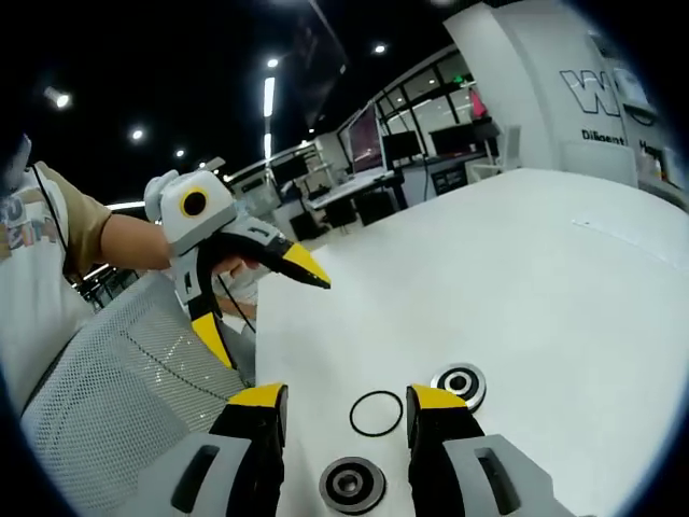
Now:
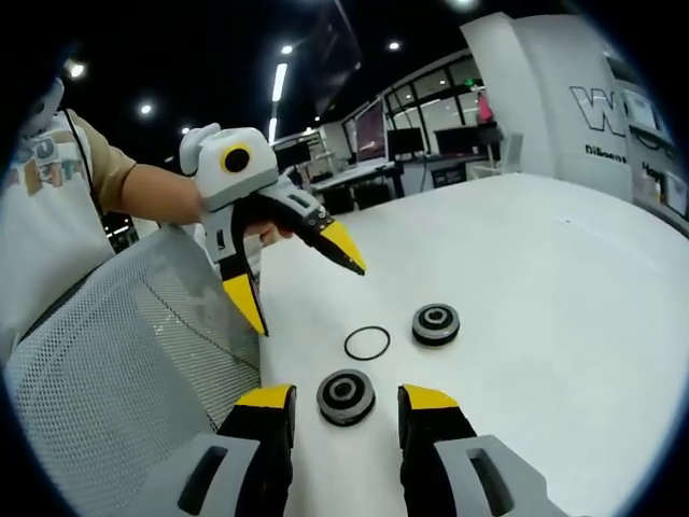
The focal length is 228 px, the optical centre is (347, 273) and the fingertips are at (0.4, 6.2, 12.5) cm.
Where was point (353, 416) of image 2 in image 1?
[362, 510]
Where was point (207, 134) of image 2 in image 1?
[167, 181]
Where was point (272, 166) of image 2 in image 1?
[229, 203]
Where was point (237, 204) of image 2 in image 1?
[201, 245]
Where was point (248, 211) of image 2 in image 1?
[213, 250]
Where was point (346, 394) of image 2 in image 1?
[352, 489]
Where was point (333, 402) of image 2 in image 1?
[338, 497]
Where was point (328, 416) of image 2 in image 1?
[334, 507]
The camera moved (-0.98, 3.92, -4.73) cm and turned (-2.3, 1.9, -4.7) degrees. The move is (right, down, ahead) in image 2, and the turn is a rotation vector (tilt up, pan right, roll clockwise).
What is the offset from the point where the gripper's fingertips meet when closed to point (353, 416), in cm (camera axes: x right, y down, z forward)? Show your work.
Same point in image 1: (362, 510)
Lens distortion: too large to triangulate
Depth ≈ 13.0 cm
Right of the camera ≈ 0.4 cm
Down from the camera ≈ 9.5 cm
Offset = (right, down, depth) - fingertips = (0.4, 9.5, 13.0) - (0.4, 6.2, 12.5) = (0.0, 3.3, 0.5) cm
Between the fingers? no
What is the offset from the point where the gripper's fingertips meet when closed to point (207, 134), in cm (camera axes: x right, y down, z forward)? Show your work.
Same point in image 1: (167, 181)
Lens distortion: too large to triangulate
Depth ≈ 15.5 cm
Right of the camera ≈ -13.2 cm
Down from the camera ≈ -13.1 cm
Offset = (right, down, depth) - fingertips = (-13.2, -13.1, 15.5) - (0.4, 6.2, 12.5) = (-13.6, -19.3, 3.0) cm
Between the fingers? no
